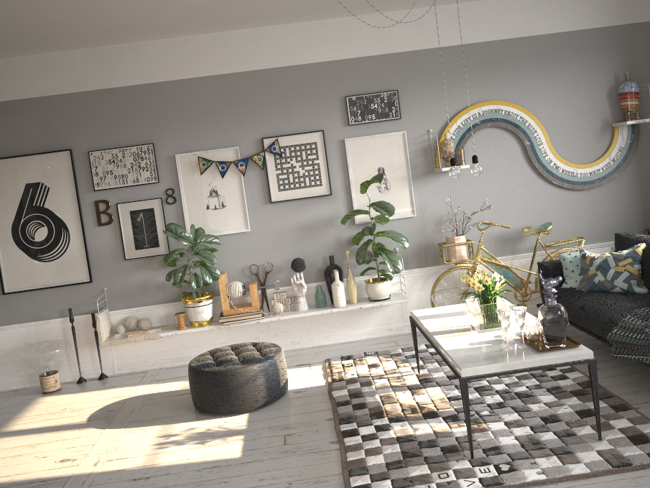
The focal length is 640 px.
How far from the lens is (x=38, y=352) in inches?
216

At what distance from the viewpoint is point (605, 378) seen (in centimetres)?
432

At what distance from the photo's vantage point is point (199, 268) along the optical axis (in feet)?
19.5

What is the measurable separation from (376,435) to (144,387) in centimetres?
247

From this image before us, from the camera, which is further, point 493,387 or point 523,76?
point 523,76

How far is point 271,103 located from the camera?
581 centimetres

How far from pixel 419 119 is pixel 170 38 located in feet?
7.89

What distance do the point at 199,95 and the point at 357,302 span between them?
2384 millimetres

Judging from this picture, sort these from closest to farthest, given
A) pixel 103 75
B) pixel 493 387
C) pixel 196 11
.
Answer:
pixel 493 387, pixel 196 11, pixel 103 75

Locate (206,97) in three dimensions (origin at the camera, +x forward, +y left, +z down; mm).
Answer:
(5770, 1087, -1344)

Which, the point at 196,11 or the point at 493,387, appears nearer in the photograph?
the point at 493,387

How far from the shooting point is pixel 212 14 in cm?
506

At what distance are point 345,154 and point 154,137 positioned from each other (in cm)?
176

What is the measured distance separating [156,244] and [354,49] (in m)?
2.56

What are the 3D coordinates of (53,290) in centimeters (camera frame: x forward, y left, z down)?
(590, 251, 43)

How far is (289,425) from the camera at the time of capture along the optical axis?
4.24 meters

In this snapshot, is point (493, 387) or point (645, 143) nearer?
point (493, 387)

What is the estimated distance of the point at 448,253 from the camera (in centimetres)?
584

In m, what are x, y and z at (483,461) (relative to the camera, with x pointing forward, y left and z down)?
(3.37, -0.82, 1.13)

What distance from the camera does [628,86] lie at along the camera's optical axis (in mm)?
5780

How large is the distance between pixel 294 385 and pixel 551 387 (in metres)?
1.90

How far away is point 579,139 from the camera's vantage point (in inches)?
236

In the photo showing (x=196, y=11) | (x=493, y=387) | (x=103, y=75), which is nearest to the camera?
(x=493, y=387)
